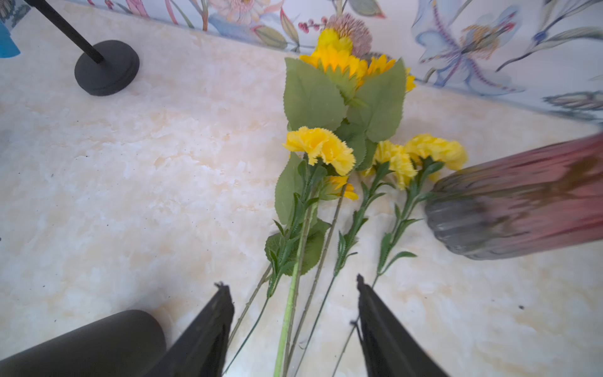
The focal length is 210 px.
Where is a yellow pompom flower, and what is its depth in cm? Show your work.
Location: (317, 142)
Edge pixels: (295, 131), (351, 168)
Apparent size = √((351 − 295)² + (168 − 131)²) = 67 px
Physical size ≈ 6.3 cm
Distance from the camera = focal length × physical size / apparent size = 210 × 6.3 / 67 = 19.7 cm
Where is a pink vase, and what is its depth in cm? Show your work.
Location: (520, 204)
Edge pixels: (510, 156), (531, 253)
Apparent size = √((531 − 510)² + (253 − 156)²) = 99 px
Physical size ≈ 8.8 cm
Distance from the camera = focal length × physical size / apparent size = 210 × 8.8 / 99 = 18.7 cm
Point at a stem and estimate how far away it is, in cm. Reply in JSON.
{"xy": [262, 280], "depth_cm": 28.0}
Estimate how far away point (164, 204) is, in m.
0.319
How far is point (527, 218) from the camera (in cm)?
18.9
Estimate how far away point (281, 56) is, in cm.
39.4
